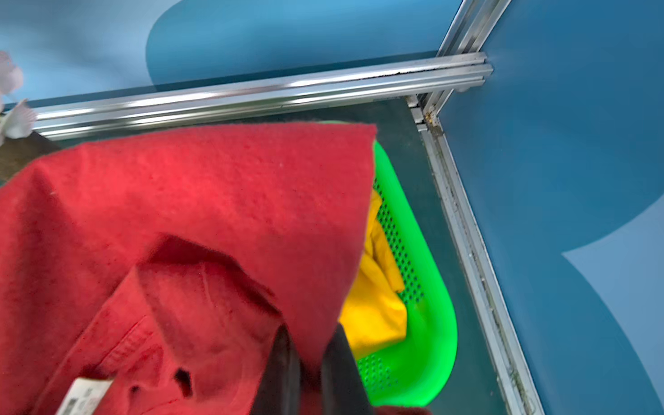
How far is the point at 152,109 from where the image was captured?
1.231 ft

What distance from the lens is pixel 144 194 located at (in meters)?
0.087

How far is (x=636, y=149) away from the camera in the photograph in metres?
0.264

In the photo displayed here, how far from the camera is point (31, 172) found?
8.6cm

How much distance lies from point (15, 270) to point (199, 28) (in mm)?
320

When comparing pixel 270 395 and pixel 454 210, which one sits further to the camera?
pixel 454 210

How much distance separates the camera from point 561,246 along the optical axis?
1.143 feet

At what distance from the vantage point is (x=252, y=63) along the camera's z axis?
0.386m

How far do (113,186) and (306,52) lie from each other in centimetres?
35.7

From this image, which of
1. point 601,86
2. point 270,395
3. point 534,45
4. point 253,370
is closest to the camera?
point 270,395

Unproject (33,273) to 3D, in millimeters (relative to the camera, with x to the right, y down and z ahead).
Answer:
(-102, 21, 93)

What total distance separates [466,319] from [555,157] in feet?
0.641

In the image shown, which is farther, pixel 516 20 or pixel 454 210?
pixel 454 210

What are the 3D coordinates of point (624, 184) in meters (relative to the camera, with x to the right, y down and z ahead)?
(0.236, -0.019, 0.278)

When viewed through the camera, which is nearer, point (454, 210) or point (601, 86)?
point (601, 86)

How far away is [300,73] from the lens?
0.422 metres

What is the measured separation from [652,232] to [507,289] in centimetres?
18.3

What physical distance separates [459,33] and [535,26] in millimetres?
91

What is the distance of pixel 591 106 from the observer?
290mm

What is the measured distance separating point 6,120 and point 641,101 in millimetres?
473

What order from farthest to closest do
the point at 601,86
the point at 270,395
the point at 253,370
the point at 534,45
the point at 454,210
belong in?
the point at 454,210 → the point at 534,45 → the point at 601,86 → the point at 253,370 → the point at 270,395

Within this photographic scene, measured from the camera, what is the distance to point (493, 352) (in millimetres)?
391

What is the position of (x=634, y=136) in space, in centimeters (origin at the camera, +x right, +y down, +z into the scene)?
(23.2, -5.3, 26.3)
